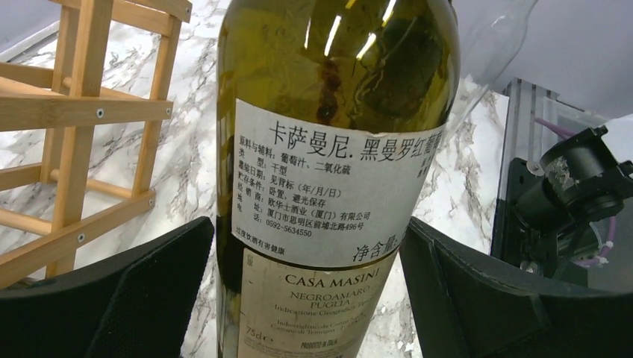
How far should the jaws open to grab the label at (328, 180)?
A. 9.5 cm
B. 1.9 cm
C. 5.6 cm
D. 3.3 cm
C
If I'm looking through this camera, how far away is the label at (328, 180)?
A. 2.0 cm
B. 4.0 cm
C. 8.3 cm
C
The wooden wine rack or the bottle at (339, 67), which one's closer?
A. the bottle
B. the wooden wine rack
A
